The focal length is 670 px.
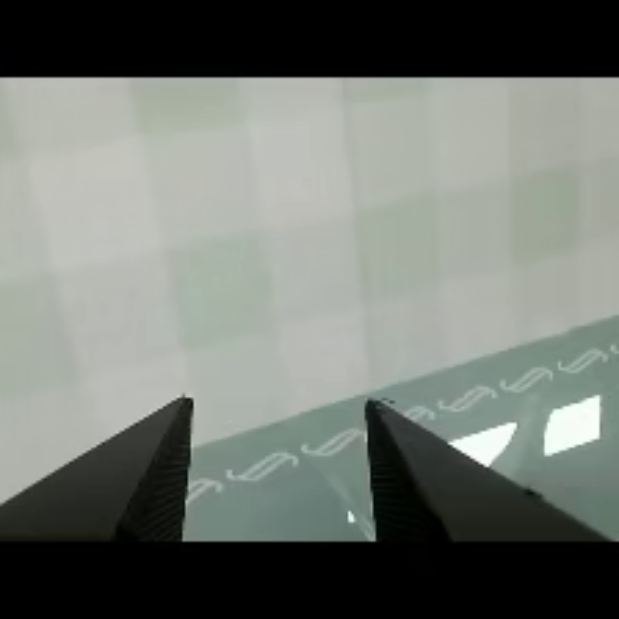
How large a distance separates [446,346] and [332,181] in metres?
0.10

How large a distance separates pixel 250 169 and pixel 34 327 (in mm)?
95

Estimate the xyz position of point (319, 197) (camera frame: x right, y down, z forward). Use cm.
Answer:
(1.2, -4.8, 25.8)

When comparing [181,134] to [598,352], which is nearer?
[181,134]

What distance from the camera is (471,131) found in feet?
0.91

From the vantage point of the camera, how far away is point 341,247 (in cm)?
26.7

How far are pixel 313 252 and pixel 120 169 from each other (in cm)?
8.0

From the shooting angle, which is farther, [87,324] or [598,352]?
[598,352]

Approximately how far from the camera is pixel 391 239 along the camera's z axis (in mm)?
275

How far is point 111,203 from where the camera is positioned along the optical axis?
0.23m

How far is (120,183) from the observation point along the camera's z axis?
22.9 cm

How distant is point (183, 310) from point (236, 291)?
2.1 cm

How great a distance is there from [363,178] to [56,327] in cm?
12.9

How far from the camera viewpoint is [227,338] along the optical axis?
0.26 metres

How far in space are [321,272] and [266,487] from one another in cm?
9.4

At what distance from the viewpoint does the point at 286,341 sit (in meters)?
0.27

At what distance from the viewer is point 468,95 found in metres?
0.27

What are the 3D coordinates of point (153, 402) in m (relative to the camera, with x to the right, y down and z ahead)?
(-0.052, 0.031, 0.254)

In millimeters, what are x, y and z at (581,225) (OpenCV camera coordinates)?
(138, -45, 312)

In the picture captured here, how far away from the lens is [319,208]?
0.26m
